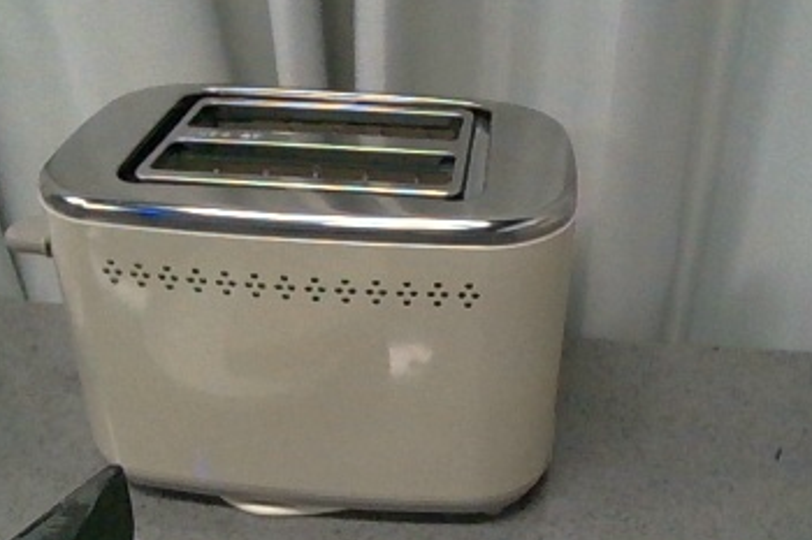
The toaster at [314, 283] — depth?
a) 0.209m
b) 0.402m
b)
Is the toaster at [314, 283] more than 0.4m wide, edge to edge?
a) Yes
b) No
b)
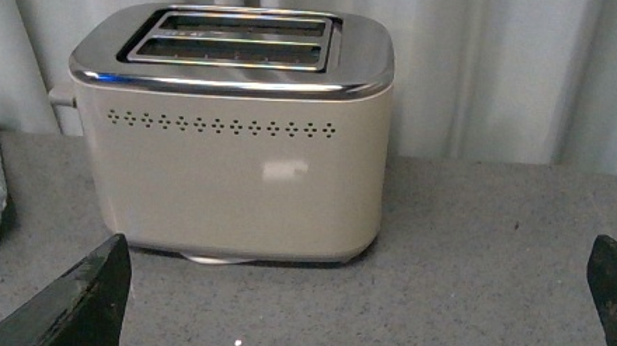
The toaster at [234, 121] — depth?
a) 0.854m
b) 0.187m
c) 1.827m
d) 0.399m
d)
